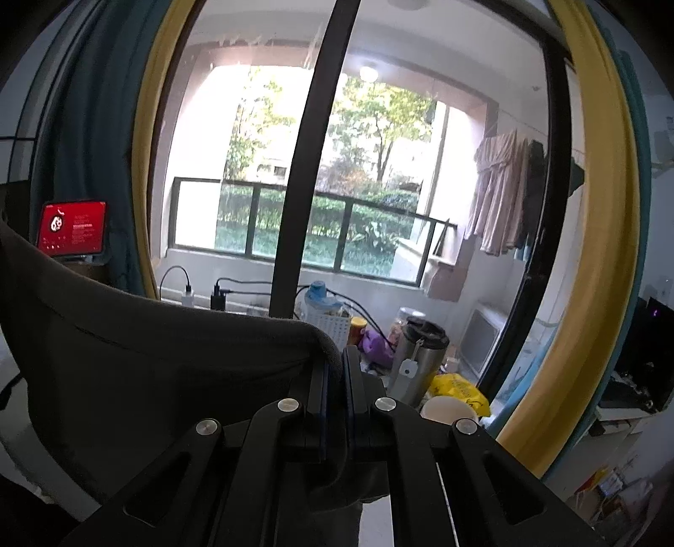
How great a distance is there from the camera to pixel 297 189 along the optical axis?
593 millimetres

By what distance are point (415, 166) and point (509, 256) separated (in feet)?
3.987

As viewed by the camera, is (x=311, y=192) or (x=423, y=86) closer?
(x=311, y=192)

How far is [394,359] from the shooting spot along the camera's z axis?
1.456 ft

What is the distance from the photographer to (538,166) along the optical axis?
99.5 centimetres

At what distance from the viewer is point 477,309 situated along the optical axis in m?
2.124

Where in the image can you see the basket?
[333, 328]

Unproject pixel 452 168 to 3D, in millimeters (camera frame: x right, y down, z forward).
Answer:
(1009, -1029, 1892)

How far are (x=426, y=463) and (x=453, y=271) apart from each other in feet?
7.533

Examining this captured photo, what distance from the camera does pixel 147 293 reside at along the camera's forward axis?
60.1cm

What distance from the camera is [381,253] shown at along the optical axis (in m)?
2.253

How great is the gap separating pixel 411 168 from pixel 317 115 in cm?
164.7

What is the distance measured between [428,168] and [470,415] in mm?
2064

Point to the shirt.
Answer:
(148,358)

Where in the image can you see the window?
[295,168]

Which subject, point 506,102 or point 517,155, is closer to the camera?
point 517,155

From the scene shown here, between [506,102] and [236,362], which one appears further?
[506,102]

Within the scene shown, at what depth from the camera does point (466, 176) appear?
1.906m

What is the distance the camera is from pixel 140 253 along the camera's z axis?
0.536m

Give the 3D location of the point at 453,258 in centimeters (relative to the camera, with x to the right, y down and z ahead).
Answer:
(104.4, -26.2, 210.2)
